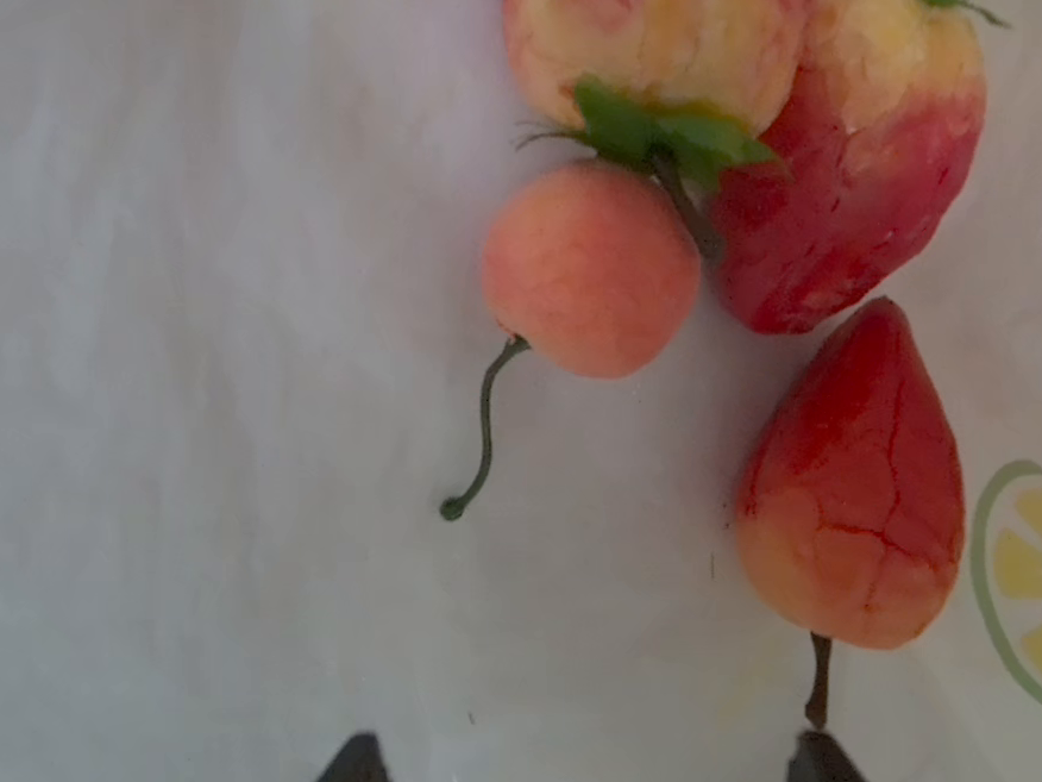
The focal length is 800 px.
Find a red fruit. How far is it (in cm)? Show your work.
Position in the image: (846, 529)
Opposite edges: (806, 627), (919, 358)
Size in the image = sqrt((919 - 806)^2 + (627 - 358)^2) = 292 px
Real size: about 6.4 cm
Depth = focal length * real size / size in the image = 800 * 6.4 / 292 = 17.5 cm
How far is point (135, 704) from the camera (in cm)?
13.3
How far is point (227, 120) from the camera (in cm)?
12.8
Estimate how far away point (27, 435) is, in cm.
12.0
